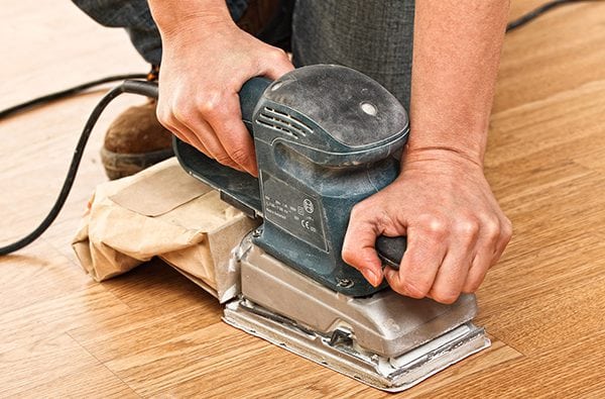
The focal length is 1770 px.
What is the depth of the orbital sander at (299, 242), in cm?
119.7
